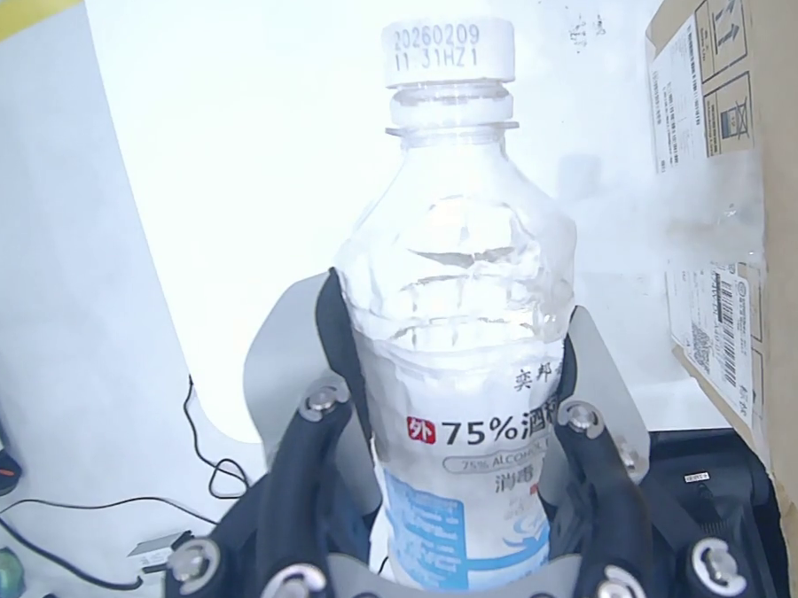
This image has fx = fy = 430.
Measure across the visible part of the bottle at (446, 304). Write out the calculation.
Actual size ≈ 5.8 cm
Edge pixels: (346, 304), (575, 304)
Apparent size = 575 - 346 = 229 px
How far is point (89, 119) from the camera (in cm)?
103.9
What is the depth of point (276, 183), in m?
0.356
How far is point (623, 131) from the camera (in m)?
0.302
